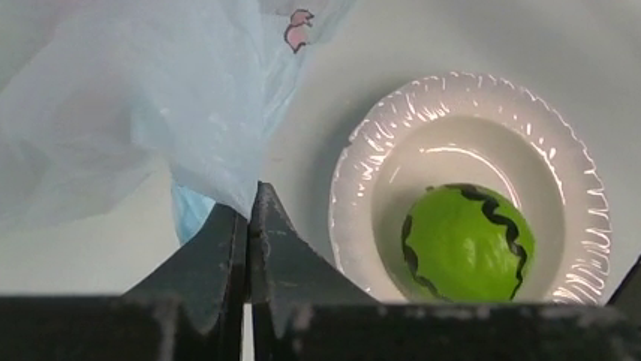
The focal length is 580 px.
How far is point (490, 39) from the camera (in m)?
0.470
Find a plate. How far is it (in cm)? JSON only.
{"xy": [457, 126], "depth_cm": 42.4}
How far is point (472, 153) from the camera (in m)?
0.432
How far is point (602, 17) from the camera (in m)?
0.496
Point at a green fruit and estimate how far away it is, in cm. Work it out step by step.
Position in the image: (468, 238)
Opposite edges: (403, 243), (533, 243)
Apparent size = 533 - 403 = 130 px
True size: about 7.7 cm
Distance from the camera = focal length * true size / apparent size = 580 * 7.7 / 130 = 34.4 cm
